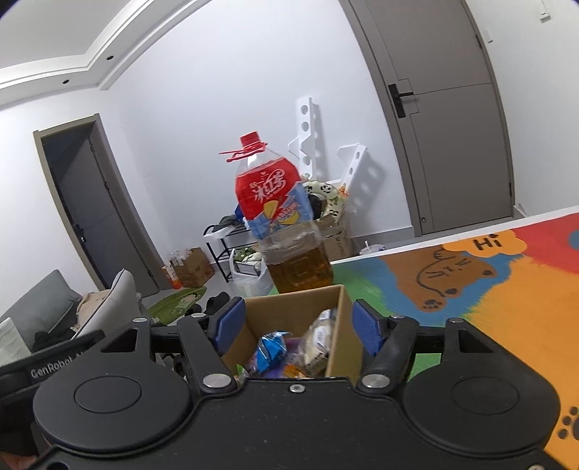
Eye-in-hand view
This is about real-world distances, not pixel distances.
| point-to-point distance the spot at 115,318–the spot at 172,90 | 2.1 meters |
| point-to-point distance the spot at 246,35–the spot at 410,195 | 1.6 meters |
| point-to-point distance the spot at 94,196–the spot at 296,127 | 2.1 meters |
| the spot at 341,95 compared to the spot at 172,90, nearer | the spot at 341,95 |
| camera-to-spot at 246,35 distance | 1.5 meters |
